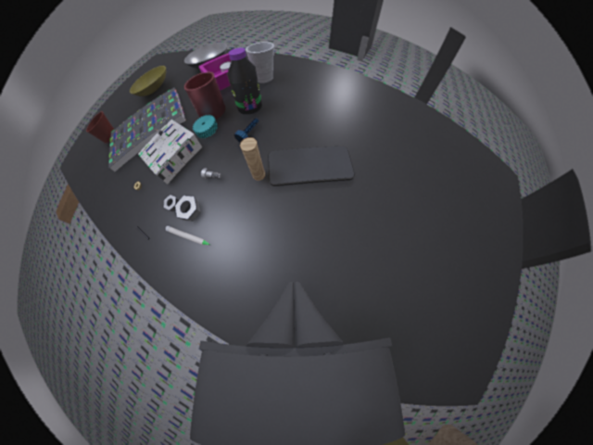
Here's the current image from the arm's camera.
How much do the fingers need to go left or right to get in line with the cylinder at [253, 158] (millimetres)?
Maybe 57 mm to the left.
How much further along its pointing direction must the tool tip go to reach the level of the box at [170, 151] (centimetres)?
Approximately 25.3 cm.
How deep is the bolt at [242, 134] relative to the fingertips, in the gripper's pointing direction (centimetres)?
Something like 28.9 cm.
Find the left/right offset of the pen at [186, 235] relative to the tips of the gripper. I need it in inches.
Maybe 7.2 in to the left.
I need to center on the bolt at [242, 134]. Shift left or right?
Left, no doubt.
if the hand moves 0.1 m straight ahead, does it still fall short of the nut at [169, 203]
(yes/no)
yes
